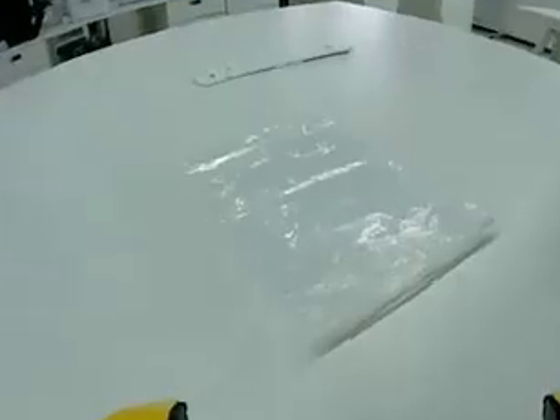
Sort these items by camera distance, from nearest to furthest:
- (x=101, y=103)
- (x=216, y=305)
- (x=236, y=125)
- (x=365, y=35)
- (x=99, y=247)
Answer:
(x=216, y=305) → (x=99, y=247) → (x=236, y=125) → (x=101, y=103) → (x=365, y=35)

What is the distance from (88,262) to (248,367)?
164 mm

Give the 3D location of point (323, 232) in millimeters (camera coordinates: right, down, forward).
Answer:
(32, 17, 286)

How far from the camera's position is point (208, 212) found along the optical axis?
317mm

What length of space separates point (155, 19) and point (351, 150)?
106.34 inches

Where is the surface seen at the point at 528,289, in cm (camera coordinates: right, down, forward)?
(16.7, 5.4, 22.0)

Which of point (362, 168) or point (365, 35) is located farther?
point (365, 35)

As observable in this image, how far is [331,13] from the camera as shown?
3.500 feet

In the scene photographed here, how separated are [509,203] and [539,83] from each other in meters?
0.450

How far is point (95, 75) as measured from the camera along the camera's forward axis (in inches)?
28.78

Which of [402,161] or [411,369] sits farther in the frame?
[402,161]

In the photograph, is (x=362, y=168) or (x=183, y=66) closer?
(x=362, y=168)

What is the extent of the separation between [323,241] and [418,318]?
9.1 centimetres

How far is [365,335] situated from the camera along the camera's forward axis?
0.212 meters

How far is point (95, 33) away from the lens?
12.778 feet

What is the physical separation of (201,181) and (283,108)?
0.568 feet

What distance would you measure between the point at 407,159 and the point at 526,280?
0.172 metres

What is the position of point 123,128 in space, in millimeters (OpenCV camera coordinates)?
(-212, -106, 476)

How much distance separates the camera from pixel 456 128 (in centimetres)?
41.2

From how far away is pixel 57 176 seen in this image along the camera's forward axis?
0.398 meters

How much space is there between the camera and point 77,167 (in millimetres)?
409

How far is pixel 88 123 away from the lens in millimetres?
514

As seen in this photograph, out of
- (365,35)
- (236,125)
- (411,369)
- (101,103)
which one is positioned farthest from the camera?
(365,35)
